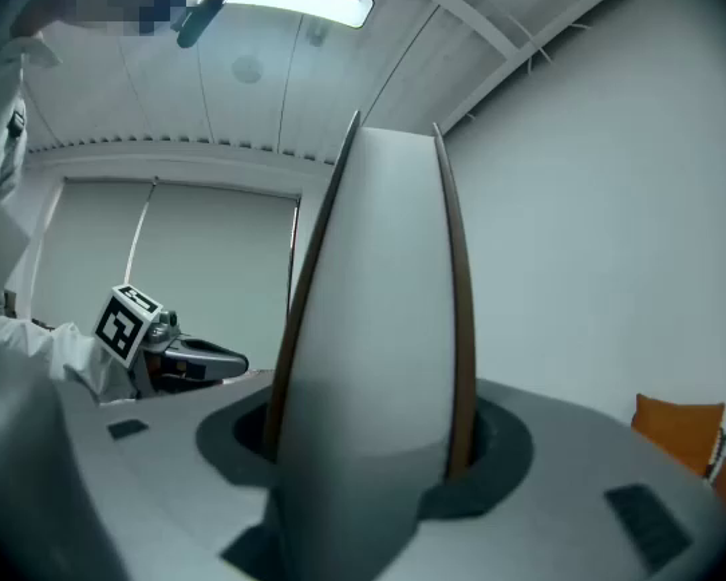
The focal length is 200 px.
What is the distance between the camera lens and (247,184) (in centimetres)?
174.2

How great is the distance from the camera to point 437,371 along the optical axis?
0.06m

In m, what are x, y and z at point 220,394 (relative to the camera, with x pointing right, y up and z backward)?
(-0.056, -0.043, -0.066)

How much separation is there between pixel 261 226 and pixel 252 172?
616 millimetres

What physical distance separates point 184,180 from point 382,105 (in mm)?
2102

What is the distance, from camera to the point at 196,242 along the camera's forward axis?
5.241 feet

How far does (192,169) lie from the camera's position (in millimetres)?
1501

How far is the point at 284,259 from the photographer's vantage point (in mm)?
1919

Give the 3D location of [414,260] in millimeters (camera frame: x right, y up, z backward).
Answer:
(20, 11, -76)

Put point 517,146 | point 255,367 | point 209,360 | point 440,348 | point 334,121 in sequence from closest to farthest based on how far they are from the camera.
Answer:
point 440,348, point 209,360, point 517,146, point 334,121, point 255,367

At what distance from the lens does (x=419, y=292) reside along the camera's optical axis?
2.84 inches

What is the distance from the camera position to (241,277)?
1751mm

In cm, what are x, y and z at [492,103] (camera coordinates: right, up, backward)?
(95.1, 130.7, -95.3)

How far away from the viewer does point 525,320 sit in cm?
93.3

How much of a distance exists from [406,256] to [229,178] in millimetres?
2401

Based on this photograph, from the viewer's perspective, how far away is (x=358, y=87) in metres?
1.09

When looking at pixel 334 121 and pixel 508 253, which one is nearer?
pixel 508 253

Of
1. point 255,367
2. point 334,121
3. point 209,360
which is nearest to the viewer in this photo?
point 209,360

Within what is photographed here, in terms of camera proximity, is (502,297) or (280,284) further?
(280,284)

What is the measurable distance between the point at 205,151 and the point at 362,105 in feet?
5.31

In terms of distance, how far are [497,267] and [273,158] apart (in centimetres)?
222.1

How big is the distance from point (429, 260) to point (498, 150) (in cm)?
156.2

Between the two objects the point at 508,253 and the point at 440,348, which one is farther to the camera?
the point at 508,253
